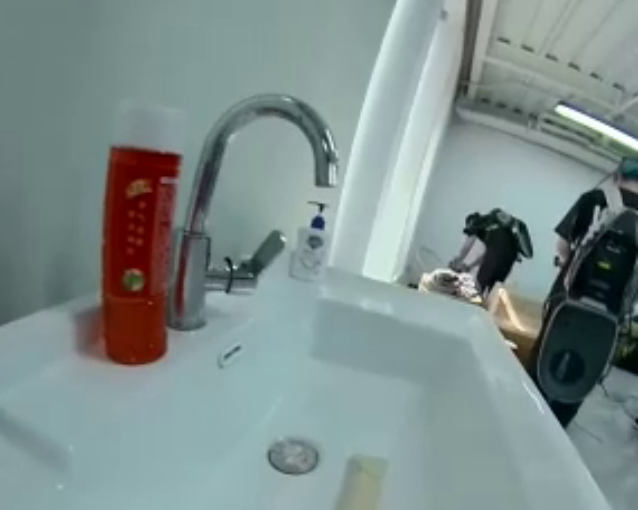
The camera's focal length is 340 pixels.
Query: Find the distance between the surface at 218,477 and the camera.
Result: Approx. 33.2 cm
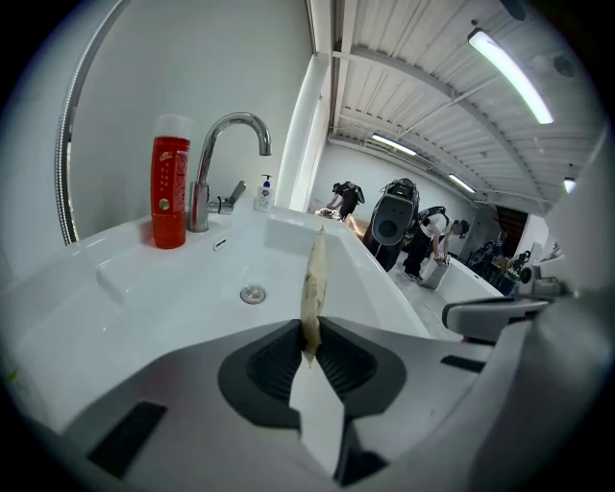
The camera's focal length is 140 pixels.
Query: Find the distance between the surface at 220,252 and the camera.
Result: Approx. 30.6 cm
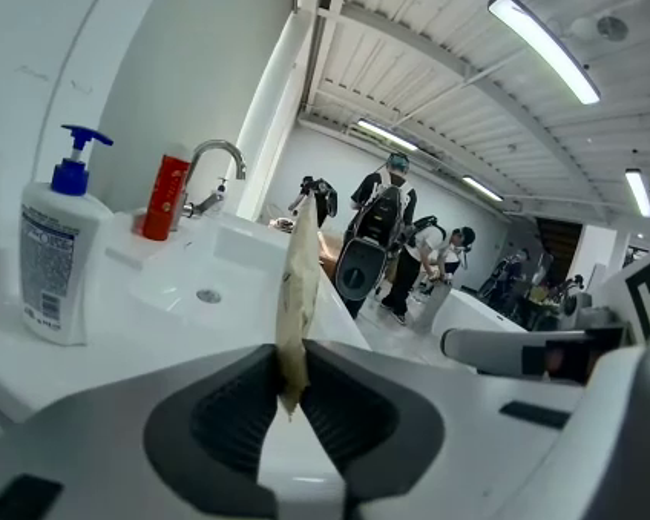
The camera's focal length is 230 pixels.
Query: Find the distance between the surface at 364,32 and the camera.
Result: Approx. 180.9 cm
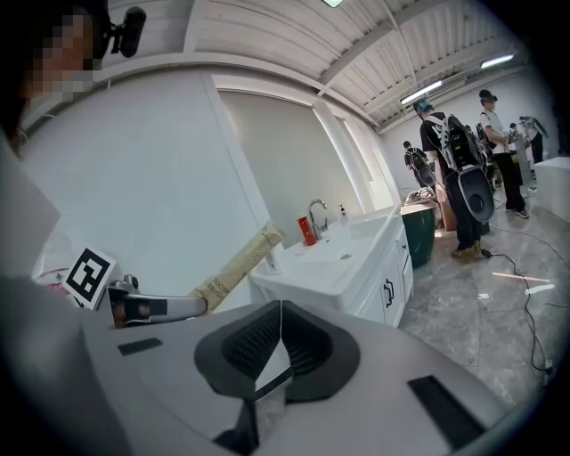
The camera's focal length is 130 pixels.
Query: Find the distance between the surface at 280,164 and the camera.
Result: Approx. 110.6 cm
